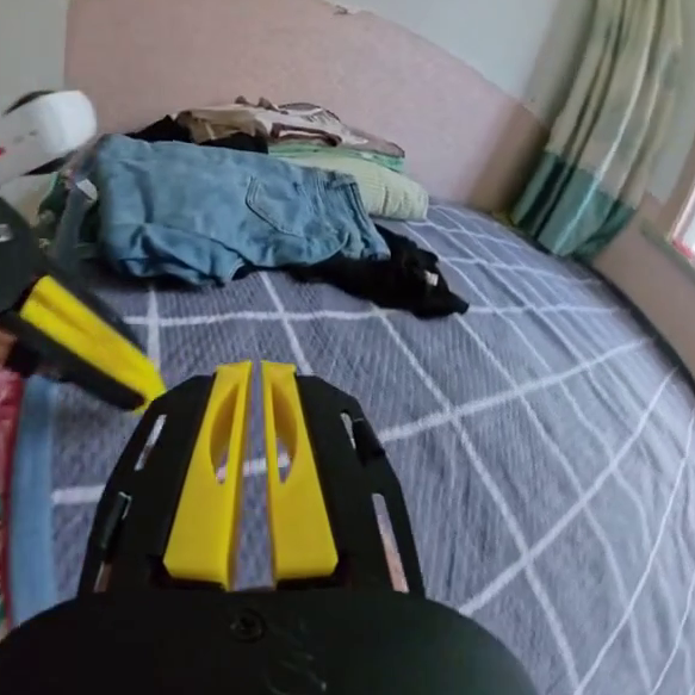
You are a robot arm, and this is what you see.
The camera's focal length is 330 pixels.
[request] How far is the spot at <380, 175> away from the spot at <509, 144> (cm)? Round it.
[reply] 110 cm
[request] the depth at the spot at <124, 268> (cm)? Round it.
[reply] 34 cm
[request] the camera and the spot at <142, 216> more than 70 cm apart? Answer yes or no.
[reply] no
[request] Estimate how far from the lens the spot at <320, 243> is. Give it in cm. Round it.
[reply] 52 cm
